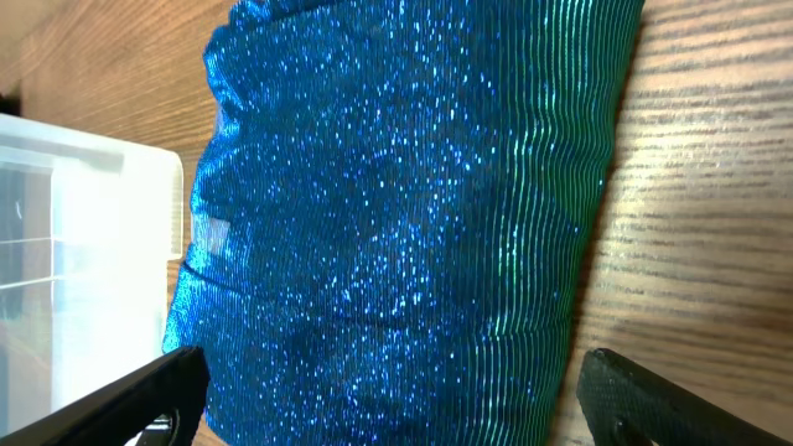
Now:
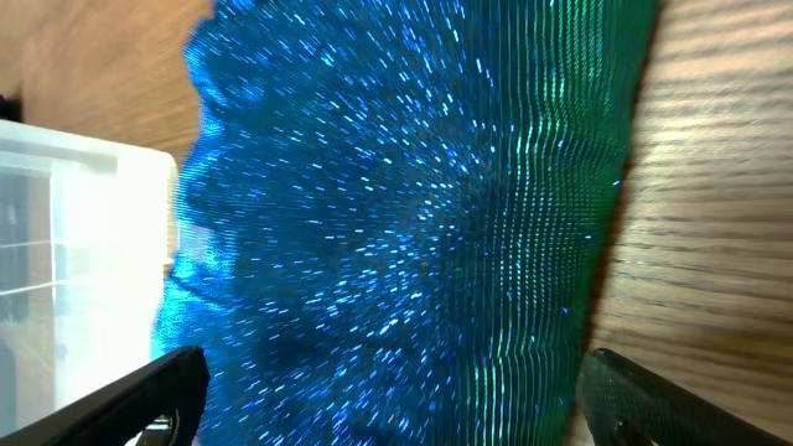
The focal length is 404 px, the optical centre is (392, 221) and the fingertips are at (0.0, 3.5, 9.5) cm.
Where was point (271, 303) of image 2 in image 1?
[286, 289]
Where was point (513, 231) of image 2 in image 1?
[510, 222]
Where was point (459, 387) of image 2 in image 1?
[460, 361]
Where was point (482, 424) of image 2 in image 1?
[481, 396]
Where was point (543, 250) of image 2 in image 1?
[536, 241]
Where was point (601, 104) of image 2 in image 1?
[588, 112]
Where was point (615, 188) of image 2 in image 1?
[600, 187]
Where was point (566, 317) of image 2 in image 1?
[556, 301]
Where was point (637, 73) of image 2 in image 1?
[620, 85]
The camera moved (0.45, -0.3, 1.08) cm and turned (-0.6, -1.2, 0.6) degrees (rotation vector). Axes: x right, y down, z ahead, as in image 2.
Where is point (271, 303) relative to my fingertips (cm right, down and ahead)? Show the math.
Match in image 1: (286, 289)
Lens distortion: small
Without the rotation = (286, 289) rotated by (0.6, 1.2, -0.6) degrees = (296, 285)
Parallax in x = 296 − 271 = 25 px
Pixels from centre = 296 − 392 = -96 px
Depth = (focal length × move right − pixels from centre × move ahead) ÷ parallax = (404 × 0.45 − (-96) × 1.08) ÷ 25 = (181.8 − (-103.68)) ÷ 25 = 285.48 ÷ 25 = 11.4 cm
Right of the camera = (x − centre x) × depth ÷ focal length = (271 − 392) × 11.4 ÷ 404 = -3.4 cm
Down from the camera = (y − centre y) × depth ÷ focal length = (303 − 221) × 11.4 ÷ 404 = 2.3 cm
From the fingertips = (right, down, depth) − fingertips = (-3.4, 2.3, 11.4) − (0.0, 3.5, 9.5) = (-3.4, -1.2, 1.9) cm
Would closing now pinch that exact spot? no
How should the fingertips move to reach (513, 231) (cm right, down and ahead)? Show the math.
Match in image 1: (510, 222)
Lens distortion: small, but the parallax is too slight for a reliable depth
Depth by eye ≈ 9.5 cm
Right of the camera = (x − centre x) × depth ÷ focal length = (513 − 392) × 9.5 ÷ 404 = 2.8 cm
Down from the camera = (y − centre y) × depth ÷ focal length = (231 − 221) × 9.5 ÷ 404 = 0.2 cm
From the fingertips = (right, down, depth) − fingertips = (2.8, 0.2, 9.5) − (0.0, 3.5, 9.5) = (2.8, -3.3, 0.0) cm
Would closing now pinch that exact spot? no
